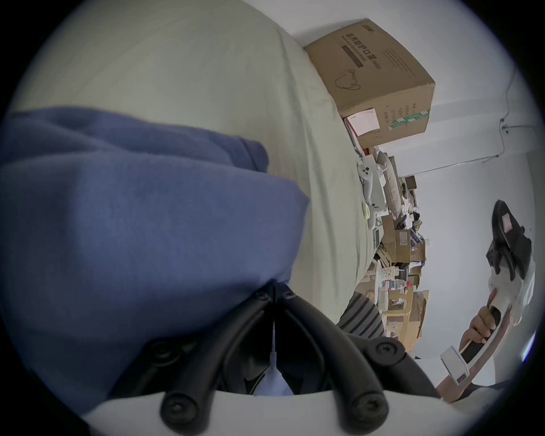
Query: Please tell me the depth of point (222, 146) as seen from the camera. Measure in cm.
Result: 10.7 centimetres.
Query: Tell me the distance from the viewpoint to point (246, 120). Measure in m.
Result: 0.131 metres.
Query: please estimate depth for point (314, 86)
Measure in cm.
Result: 36.2 centimetres.
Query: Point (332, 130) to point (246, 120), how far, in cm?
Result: 31.6 centimetres.
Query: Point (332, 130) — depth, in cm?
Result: 35.5 centimetres.
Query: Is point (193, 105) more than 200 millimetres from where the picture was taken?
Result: No.
